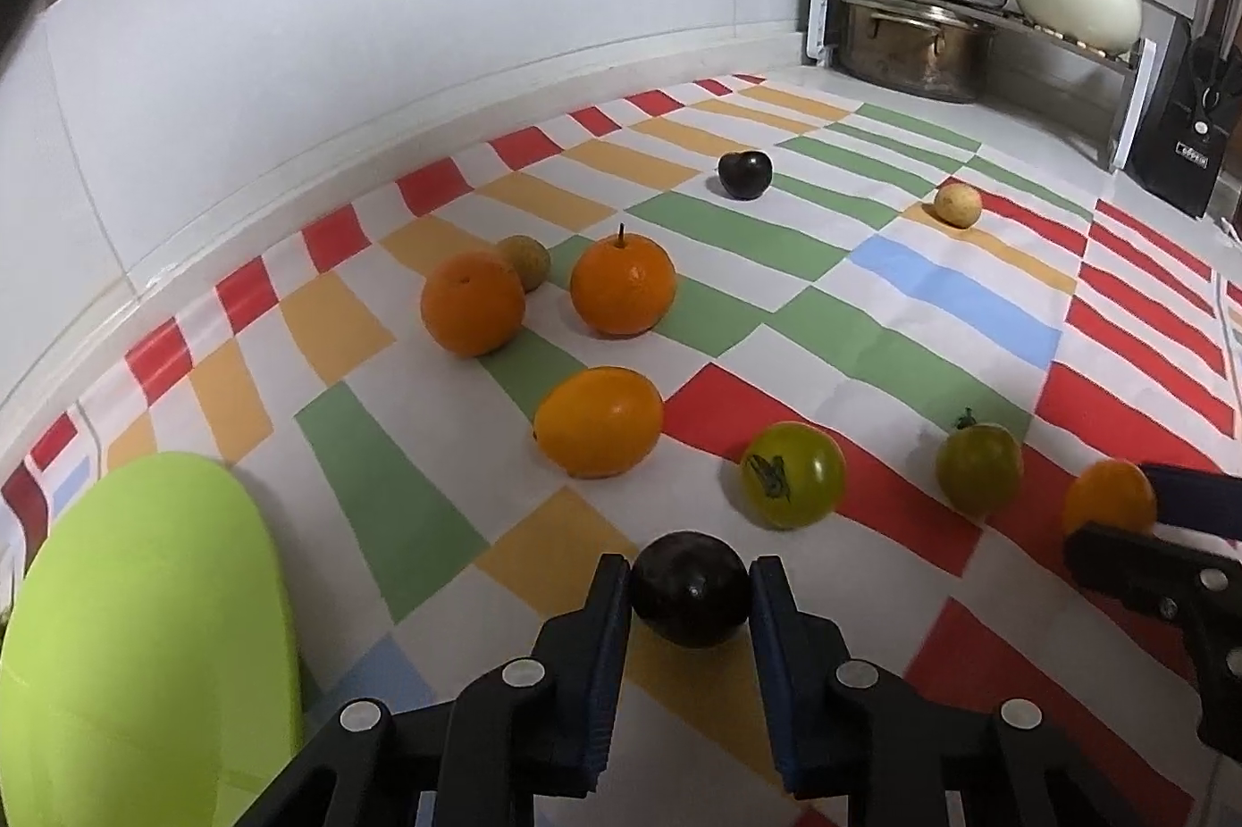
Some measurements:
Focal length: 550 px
Does the dark plum fail to be nearer the lens than the pale fruit located at 955,204?
Answer:
No
In a Ken Burns effect going from the pale fruit located at 955,204 to the dark plum, does the view drift left or right?
Answer:
Left
If the photo is rotated 90 degrees clockwise, which ends up farther left: the pale fruit located at 955,204 or the dark plum?
Answer:
The dark plum
If a zoomed-in crop is centered on the dark plum and I want it on the pale fruit located at 955,204 instead, which way do I slide the crop, right or left?
Answer:
Right
